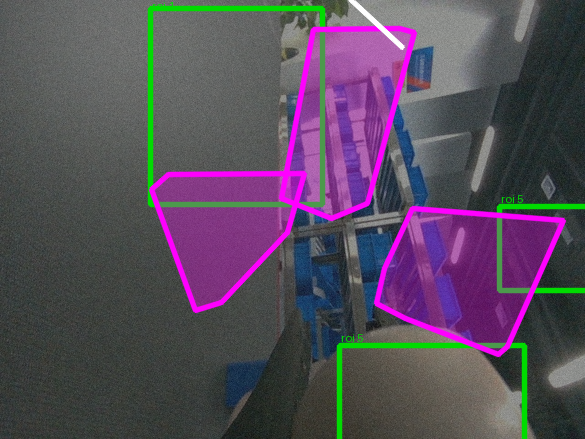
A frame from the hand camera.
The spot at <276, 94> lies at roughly 1035 millimetres from the camera.
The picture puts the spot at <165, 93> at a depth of 384 millimetres.
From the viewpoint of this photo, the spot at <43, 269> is 205 millimetres away.
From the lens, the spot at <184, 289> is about 365 millimetres away.
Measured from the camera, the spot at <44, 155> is 216 millimetres away.
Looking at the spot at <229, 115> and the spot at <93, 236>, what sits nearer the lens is the spot at <93, 236>.
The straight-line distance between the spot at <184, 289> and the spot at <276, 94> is 802 millimetres.
